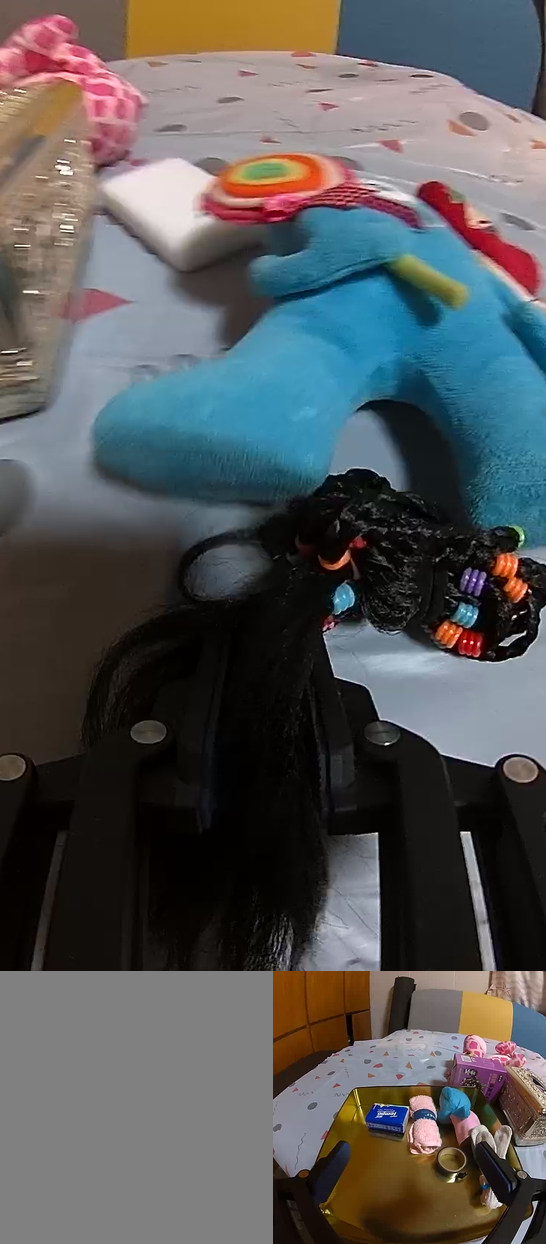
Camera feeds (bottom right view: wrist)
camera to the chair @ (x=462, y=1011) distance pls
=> 85.7 cm.
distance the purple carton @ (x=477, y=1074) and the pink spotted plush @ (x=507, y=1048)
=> 19.1 cm.
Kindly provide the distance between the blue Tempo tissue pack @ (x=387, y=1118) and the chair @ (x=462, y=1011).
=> 95.1 cm.
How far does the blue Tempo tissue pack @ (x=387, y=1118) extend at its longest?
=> 7.6 cm.
